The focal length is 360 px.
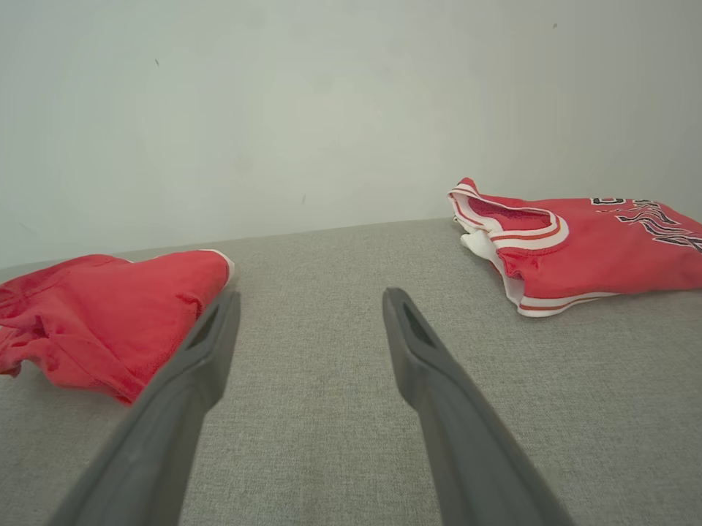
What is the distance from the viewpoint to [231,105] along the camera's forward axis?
58.1cm

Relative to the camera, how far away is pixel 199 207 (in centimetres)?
65.1

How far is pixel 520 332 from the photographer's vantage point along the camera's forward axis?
0.258m

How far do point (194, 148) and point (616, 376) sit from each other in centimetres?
63.6

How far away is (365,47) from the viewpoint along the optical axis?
54.6 centimetres

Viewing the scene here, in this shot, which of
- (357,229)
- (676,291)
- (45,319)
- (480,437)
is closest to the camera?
(480,437)

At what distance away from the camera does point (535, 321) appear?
266 mm

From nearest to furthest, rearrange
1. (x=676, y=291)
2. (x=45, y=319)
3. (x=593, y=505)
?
(x=593, y=505) < (x=45, y=319) < (x=676, y=291)

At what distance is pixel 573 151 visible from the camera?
597 mm

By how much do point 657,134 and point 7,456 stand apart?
848 mm

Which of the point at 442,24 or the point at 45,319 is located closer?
the point at 45,319

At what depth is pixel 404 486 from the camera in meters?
0.173

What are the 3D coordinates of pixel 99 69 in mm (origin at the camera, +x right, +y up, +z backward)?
(-405, 313, -561)

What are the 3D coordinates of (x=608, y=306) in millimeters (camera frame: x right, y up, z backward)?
(189, -32, -274)

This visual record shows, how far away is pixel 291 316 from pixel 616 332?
0.234 metres

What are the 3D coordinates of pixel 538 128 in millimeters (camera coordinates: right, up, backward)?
(285, 206, -585)

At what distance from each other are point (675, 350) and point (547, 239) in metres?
0.114

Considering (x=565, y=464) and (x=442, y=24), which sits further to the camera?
(x=442, y=24)

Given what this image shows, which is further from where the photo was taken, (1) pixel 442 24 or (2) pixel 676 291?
(1) pixel 442 24

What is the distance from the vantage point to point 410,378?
0.085m

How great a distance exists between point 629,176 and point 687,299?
16.56 inches

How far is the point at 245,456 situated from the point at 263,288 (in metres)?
0.170

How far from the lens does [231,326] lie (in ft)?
0.315
